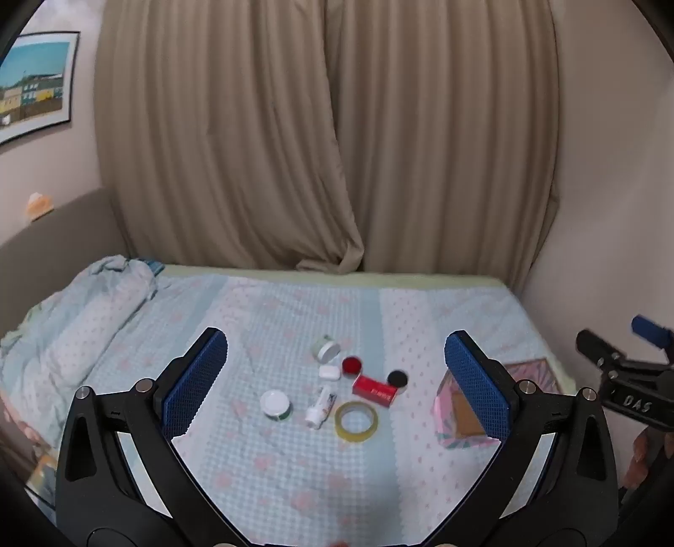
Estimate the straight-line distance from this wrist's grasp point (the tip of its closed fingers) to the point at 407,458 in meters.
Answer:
0.501

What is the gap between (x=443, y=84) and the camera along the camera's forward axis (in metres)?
0.703

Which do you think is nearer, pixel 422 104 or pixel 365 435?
pixel 365 435

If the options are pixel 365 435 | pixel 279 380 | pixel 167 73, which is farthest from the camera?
pixel 167 73

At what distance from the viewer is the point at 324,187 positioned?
2.914 ft

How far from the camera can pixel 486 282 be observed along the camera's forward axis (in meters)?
0.975

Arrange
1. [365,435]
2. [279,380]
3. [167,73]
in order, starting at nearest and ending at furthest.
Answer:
[365,435] → [279,380] → [167,73]

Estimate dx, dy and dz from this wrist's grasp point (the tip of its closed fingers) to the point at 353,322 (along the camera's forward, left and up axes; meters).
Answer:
(0.665, -0.054, -0.162)

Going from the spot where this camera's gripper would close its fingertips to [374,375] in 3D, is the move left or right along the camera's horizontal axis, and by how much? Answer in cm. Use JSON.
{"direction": "right", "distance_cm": 9.9}

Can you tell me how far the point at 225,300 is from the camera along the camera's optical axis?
0.864 m

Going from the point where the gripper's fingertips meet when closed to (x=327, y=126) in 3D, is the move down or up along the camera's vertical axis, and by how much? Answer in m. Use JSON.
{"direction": "up", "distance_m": 0.462}

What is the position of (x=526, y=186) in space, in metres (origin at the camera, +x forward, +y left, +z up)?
(0.846, -0.799, 0.305)

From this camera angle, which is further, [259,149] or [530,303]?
[530,303]

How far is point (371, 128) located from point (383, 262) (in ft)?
1.772

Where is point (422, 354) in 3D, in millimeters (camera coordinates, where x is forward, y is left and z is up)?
(670, -242, -271)

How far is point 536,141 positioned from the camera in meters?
0.742

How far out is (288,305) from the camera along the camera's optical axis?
85.3 cm

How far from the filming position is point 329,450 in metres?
0.438

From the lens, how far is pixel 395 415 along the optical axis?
514 mm

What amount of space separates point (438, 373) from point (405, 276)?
48.0 centimetres

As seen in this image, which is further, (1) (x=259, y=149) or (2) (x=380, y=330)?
(1) (x=259, y=149)

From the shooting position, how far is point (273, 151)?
0.862 meters

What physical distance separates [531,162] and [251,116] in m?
1.117

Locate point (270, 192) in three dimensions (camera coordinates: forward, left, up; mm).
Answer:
(925, 245, 247)

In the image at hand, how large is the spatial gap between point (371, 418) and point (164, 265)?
111.5cm

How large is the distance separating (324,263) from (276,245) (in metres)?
0.215

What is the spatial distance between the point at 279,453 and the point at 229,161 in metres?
0.960
